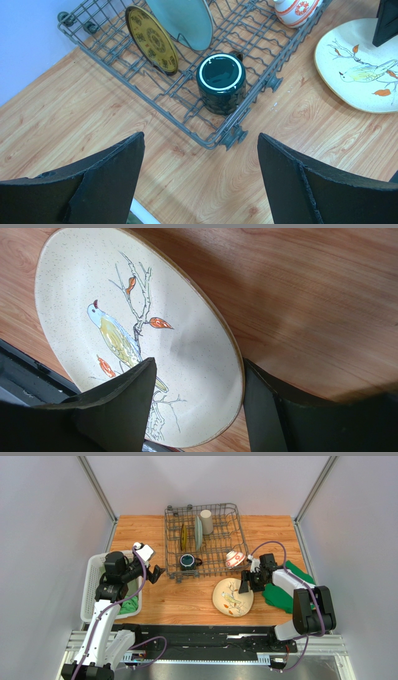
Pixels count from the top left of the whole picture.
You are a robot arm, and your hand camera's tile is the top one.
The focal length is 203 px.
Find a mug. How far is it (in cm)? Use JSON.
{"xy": [221, 81], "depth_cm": 33.0}
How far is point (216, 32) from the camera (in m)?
0.484
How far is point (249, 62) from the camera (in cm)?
43.9
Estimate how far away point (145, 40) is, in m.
0.445
